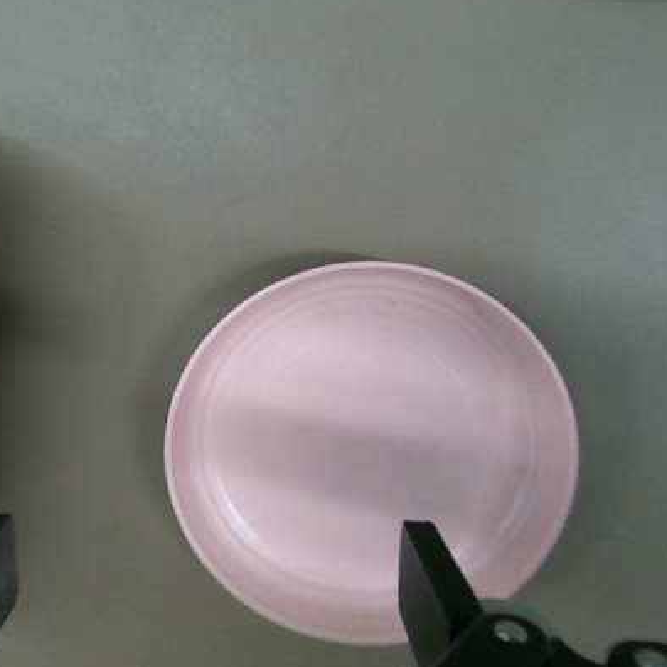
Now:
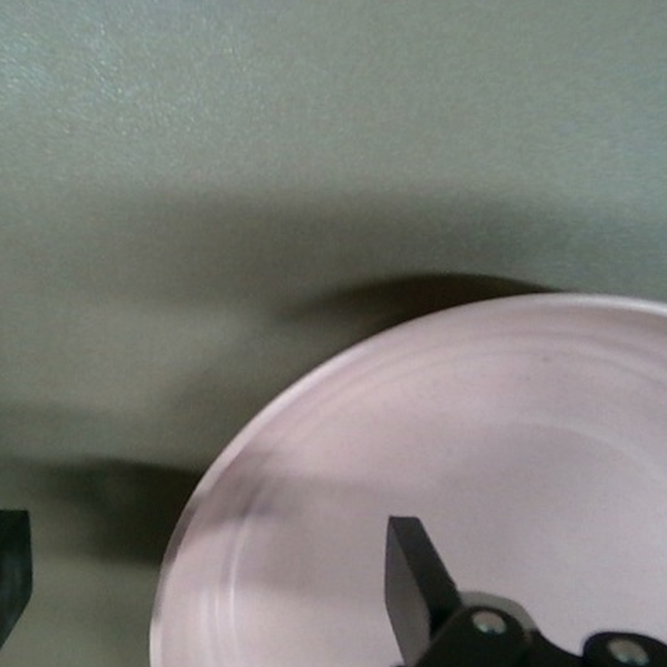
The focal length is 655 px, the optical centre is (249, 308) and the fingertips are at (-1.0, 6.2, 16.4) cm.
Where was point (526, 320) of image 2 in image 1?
[382, 278]
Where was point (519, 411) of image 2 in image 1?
[379, 331]
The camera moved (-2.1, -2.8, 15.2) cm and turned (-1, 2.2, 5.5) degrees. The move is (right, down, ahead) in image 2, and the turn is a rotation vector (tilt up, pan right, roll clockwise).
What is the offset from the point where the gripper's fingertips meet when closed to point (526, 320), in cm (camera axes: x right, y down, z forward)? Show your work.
In image 1: (382, 278)
Lens distortion: small
Without the rotation = (382, 278) rotated by (1, -2.2, -5.5) degrees = (352, 255)
Disparity in x = 352 - 526 = -174 px
Pixels from centre = 352 - 249 = 103 px
Depth = (focal length * move right - pixels from centre * move ahead) / disparity = (655 * (-2.1) - 103 * 15.2) / (-174) = (-1375.5 - 1565.6) / (-174) = -2941.1 / (-174) = 16.9 cm
Right of the camera = (x - centre x) * depth / focal length = (526 - 249) * 16.9 / 655 = 7.1 cm
Down from the camera = (y - centre y) * depth / focal length = (320 - 308) * 16.9 / 655 = 0.3 cm
From the fingertips = (right, down, depth) - fingertips = (7.1, 0.3, 16.9) - (-1.0, 6.2, 16.4) = (8.1, -5.9, 0.5) cm
Between the fingers? no
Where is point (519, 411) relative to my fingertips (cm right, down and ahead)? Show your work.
In image 1: (379, 331)
Lens distortion: small
Without the rotation = (379, 331) rotated by (1, -2.2, -5.5) degrees = (354, 308)
Disparity in x = 354 - 519 = -165 px
Pixels from centre = 354 - 249 = 105 px
Depth = (focal length * move right - pixels from centre * move ahead) / disparity = (655 * (-2.1) - 105 * 15.2) / (-165) = (-1375.5 - 1596) / (-165) = -2971.5 / (-165) = 18.0 cm
Right of the camera = (x - centre x) * depth / focal length = (519 - 249) * 18.0 / 655 = 7.4 cm
Down from the camera = (y - centre y) * depth / focal length = (411 - 308) * 18.0 / 655 = 2.8 cm
From the fingertips = (right, down, depth) - fingertips = (7.4, 2.8, 18.0) - (-1.0, 6.2, 16.4) = (8.4, -3.4, 1.6) cm
Between the fingers? no
